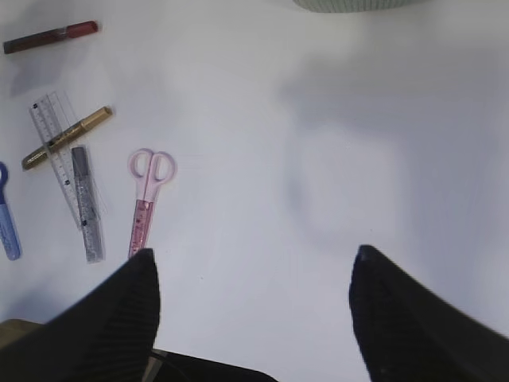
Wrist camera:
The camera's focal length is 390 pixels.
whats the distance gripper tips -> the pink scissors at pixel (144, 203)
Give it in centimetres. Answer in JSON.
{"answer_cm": 32.7}
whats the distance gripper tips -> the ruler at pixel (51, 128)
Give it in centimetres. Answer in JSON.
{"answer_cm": 42.4}
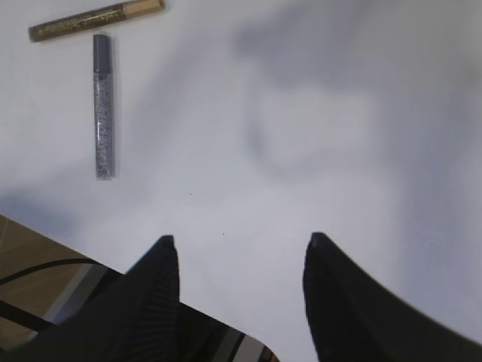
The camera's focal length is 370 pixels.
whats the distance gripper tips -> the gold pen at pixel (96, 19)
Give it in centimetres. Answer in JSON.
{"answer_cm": 28.8}
